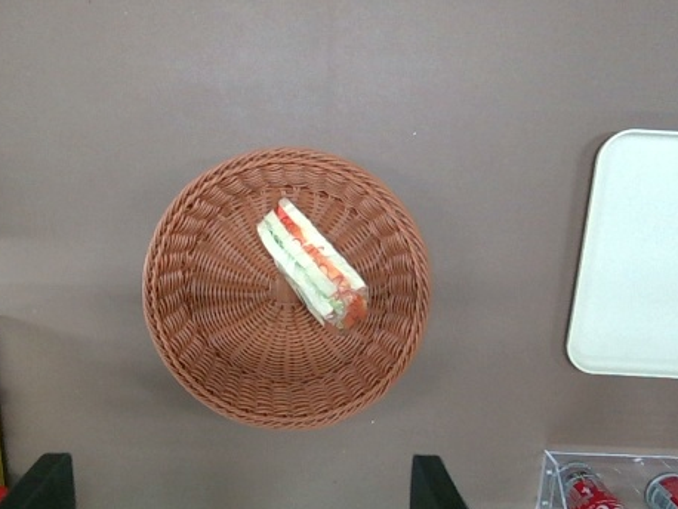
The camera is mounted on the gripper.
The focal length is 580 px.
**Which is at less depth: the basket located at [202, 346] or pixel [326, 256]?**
I'd say pixel [326, 256].

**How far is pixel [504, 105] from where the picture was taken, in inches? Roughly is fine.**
The depth is 24 inches.

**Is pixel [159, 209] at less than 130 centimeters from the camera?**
yes

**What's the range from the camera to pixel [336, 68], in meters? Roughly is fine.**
Roughly 0.60 meters.

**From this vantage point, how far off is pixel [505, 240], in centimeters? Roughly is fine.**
Pixel [505, 240] sits about 64 centimeters away.

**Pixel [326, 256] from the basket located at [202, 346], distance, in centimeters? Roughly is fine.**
My estimate is 19 centimeters.

